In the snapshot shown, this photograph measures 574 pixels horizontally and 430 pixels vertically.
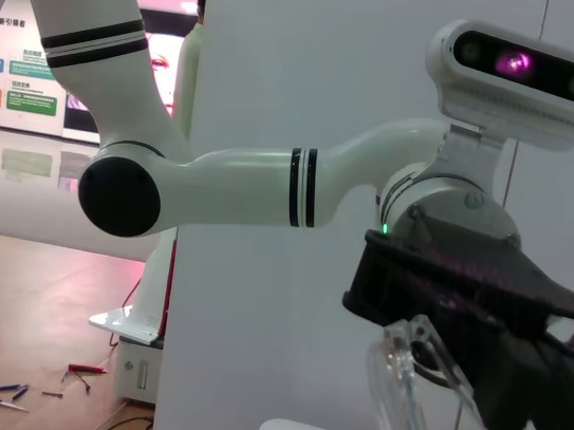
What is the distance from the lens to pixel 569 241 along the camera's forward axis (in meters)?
0.70

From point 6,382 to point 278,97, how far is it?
1.96m

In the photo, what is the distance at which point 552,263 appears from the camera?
0.71m

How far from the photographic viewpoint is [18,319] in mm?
2816

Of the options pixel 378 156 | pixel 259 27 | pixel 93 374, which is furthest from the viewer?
pixel 93 374

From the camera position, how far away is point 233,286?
0.83 metres

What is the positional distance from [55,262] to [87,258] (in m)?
0.22

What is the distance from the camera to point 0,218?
4.04 meters

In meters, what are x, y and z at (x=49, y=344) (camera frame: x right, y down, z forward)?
(-0.976, 0.534, 2.639)

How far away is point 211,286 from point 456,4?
0.45 meters

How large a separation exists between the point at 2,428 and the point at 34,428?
3.73 inches

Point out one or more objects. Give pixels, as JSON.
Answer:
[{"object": "glasses", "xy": [407, 373]}]

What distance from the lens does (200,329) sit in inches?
33.50

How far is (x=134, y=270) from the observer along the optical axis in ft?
12.36

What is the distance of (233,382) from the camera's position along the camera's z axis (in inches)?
33.27

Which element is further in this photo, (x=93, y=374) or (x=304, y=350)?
(x=93, y=374)

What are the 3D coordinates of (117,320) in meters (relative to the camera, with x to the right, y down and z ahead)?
(-0.668, 0.418, 2.534)

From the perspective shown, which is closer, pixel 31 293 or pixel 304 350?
pixel 304 350
